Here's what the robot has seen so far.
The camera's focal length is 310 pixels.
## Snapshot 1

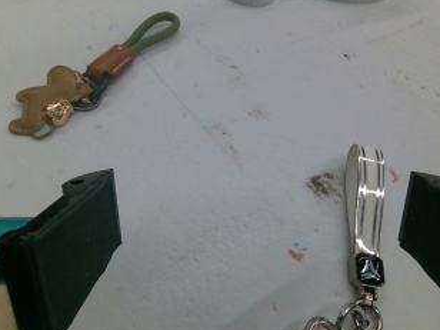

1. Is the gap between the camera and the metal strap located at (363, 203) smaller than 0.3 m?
yep
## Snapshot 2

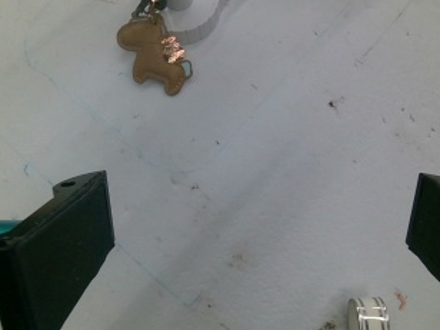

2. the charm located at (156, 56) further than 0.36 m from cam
nope
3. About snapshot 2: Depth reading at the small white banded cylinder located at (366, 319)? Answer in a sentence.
Relative to the camera, the small white banded cylinder located at (366, 319) sits at a depth of 0.172 m.
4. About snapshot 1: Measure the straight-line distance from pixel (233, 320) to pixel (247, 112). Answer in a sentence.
Between pixel (233, 320) and pixel (247, 112), the distance is 0.143 m.
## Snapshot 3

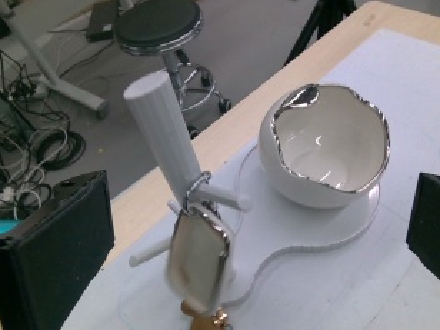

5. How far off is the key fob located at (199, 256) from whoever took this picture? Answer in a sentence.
From where the picture was taken, the key fob located at (199, 256) is about 0.180 m away.
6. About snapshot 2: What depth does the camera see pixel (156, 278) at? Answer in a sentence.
The distance from the camera to pixel (156, 278) is 0.197 m.
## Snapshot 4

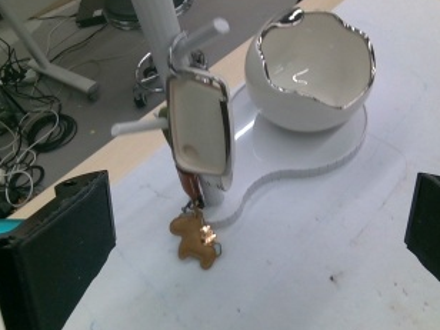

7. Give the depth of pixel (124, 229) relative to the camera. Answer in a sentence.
From where the picture was taken, pixel (124, 229) is about 0.329 m away.
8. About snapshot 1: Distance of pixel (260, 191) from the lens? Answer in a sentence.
The image puts pixel (260, 191) at a depth of 0.193 m.
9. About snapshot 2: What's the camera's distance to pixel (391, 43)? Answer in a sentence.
Seen from the camera, pixel (391, 43) lies at a depth of 0.230 m.
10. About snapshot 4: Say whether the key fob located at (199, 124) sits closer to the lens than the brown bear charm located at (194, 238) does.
yep
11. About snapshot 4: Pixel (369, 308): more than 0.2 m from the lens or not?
yep
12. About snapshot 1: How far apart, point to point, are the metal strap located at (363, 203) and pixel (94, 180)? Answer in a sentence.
Measured point to point, the metal strap located at (363, 203) and pixel (94, 180) are 0.150 m apart.
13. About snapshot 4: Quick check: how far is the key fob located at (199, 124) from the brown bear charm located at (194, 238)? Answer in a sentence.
The distance from the key fob located at (199, 124) to the brown bear charm located at (194, 238) is 0.142 m.
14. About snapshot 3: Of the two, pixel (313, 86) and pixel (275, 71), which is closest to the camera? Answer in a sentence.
Looking at pixel (313, 86) and pixel (275, 71), the camera sits closer to pixel (313, 86).
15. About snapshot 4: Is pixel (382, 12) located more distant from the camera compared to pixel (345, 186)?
yep
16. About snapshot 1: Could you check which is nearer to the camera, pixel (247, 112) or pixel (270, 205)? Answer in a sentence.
Looking at pixel (247, 112) and pixel (270, 205), the camera sits closer to pixel (270, 205).
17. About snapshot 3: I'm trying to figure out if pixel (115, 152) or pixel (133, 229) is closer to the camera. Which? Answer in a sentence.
Of pixel (115, 152) and pixel (133, 229), the lower depth value goes to pixel (133, 229).
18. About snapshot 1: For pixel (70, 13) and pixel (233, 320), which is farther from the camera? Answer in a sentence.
Comparing pixel (70, 13) with pixel (233, 320), the object at greater depth is pixel (70, 13).
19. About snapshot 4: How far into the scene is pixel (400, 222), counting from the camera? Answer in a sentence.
The distance from the camera to pixel (400, 222) comes out to 0.289 m.
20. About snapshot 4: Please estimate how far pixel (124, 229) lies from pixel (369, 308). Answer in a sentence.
In the real scene, pixel (124, 229) and pixel (369, 308) are separated by 0.242 m, point to point.
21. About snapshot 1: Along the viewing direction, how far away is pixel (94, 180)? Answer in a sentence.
As far as I can tell, pixel (94, 180) is 0.086 m from the camera.
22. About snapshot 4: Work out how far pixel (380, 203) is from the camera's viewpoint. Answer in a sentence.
Seen from the camera, pixel (380, 203) lies at a depth of 0.302 m.
